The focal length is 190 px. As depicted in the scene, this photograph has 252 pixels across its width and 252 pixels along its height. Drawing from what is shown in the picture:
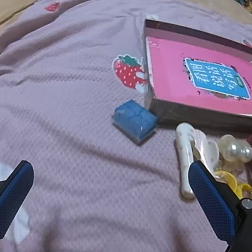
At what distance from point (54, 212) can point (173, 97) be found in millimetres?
206

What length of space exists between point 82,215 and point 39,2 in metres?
0.530

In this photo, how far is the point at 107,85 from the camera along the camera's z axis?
0.819 ft

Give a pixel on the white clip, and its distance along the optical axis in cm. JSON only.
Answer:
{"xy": [186, 157], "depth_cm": 17.9}

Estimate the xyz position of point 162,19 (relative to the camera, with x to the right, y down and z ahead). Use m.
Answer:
(0.096, -0.257, 0.404)

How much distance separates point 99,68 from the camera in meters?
0.265

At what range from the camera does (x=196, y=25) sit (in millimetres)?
425

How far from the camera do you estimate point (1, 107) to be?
0.202 meters

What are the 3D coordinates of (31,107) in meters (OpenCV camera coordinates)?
(-0.115, -0.021, 0.209)

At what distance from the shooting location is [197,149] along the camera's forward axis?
0.182 m

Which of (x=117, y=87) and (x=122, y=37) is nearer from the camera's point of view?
(x=117, y=87)

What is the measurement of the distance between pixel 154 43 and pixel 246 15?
81.1 centimetres

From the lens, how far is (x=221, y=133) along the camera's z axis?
0.232 m

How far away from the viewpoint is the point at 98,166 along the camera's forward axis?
0.181 metres

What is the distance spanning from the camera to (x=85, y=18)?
1.119 ft

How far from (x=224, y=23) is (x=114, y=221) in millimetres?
638

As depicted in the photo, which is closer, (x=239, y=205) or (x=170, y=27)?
(x=239, y=205)

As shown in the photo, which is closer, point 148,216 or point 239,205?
point 239,205
